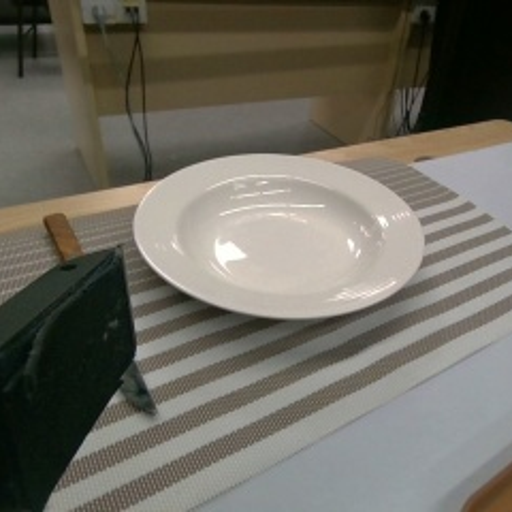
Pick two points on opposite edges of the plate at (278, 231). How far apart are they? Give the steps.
Real size ≈ 20.4 cm
Edge pixels: (135, 236), (423, 236)
Size in pixels = 423 - 135 = 288 px
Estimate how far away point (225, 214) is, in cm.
38.0
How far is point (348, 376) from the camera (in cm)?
27.7
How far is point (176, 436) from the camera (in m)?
0.233
